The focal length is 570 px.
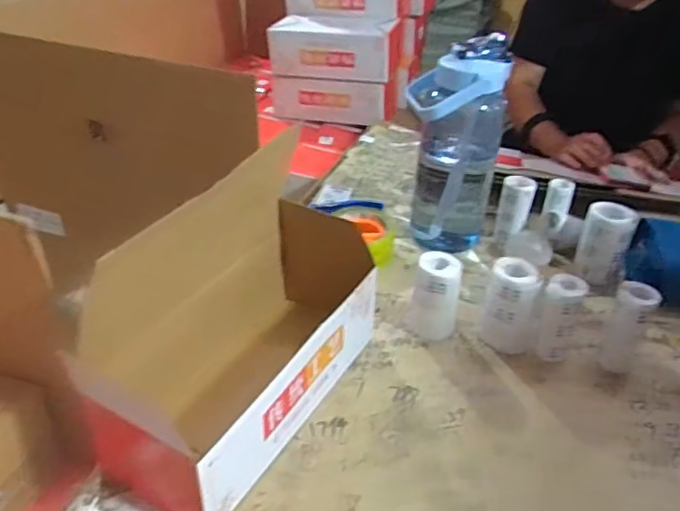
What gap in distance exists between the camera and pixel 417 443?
0.577 meters

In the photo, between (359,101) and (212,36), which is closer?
(359,101)

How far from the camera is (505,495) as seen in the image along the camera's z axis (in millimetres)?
542

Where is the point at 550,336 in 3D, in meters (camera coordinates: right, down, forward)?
(0.244, 0.093, 0.661)

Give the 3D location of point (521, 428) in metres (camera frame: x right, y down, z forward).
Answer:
(0.191, 0.182, 0.599)

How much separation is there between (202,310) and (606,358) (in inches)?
18.15

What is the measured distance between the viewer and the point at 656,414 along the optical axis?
621 millimetres

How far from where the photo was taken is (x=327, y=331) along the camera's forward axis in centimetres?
55.6

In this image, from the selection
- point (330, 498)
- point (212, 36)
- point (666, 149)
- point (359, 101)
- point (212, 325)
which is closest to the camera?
point (330, 498)

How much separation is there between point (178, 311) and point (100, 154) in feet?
2.396

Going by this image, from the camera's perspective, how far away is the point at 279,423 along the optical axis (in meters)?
0.526

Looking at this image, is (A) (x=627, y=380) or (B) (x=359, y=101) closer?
(A) (x=627, y=380)

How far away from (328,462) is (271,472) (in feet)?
0.182

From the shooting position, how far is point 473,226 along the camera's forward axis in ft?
2.890

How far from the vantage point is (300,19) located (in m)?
1.494

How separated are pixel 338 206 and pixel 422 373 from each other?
33.5cm

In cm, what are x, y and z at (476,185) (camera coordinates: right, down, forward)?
(19.9, -10.3, 83.5)

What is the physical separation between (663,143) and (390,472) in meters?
1.095

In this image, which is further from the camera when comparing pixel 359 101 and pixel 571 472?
pixel 359 101

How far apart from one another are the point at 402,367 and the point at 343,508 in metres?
0.186

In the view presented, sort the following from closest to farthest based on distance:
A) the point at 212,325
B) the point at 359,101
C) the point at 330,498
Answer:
the point at 330,498 → the point at 212,325 → the point at 359,101

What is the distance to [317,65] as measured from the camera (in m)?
1.463

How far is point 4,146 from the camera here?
3.733 feet
